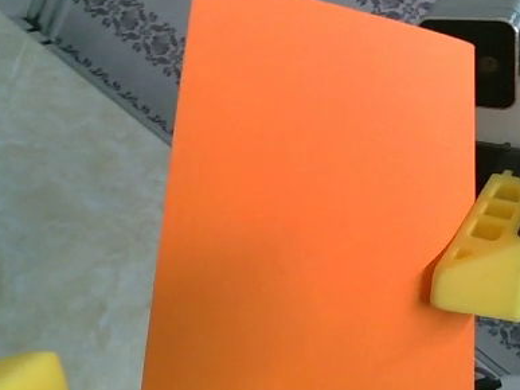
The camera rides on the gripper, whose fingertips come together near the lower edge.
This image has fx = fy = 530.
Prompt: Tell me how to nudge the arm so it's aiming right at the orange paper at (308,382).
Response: Left by 0.004 m, then down by 0.042 m

